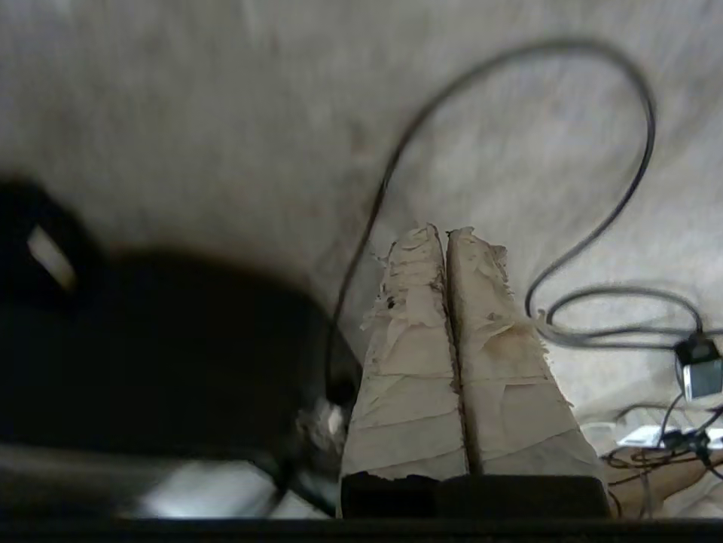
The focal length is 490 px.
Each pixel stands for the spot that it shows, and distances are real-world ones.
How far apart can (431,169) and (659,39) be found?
18.9cm

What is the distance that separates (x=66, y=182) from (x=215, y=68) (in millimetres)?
176

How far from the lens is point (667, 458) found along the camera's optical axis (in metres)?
0.795

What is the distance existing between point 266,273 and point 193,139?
0.506ft

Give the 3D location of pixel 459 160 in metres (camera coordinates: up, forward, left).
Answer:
(0.093, 0.402, -0.083)

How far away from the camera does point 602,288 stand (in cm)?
51.8

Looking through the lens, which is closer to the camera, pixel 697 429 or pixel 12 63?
pixel 12 63

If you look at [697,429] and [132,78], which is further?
[697,429]

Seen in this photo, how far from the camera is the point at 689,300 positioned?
0.532 meters

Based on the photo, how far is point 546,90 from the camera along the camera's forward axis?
0.355m

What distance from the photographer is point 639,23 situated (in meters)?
0.319

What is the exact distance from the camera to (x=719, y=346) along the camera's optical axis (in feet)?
1.933

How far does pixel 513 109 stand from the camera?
0.368 meters

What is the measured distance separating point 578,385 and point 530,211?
13.55 inches

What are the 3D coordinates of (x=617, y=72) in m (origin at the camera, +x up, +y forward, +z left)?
(0.148, 0.344, -0.191)

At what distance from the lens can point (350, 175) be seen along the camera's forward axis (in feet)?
1.358

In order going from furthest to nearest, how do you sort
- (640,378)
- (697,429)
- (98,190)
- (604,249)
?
1. (697,429)
2. (640,378)
3. (604,249)
4. (98,190)
